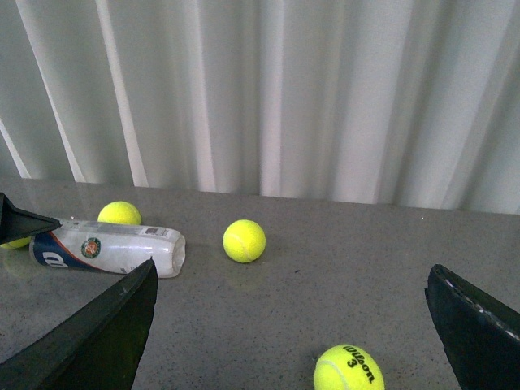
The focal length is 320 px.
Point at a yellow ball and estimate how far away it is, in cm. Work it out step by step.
Position in the image: (244, 236)
Edges: (244, 219), (244, 262)
Span in pixels = 262 − 219 = 43 px
Real span ≈ 6.8 cm
Depth = focal length × real span / span in pixels = 320 × 6.8 / 43 = 50.6 cm
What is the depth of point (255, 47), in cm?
59.0
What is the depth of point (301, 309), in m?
0.449
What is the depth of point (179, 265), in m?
0.509
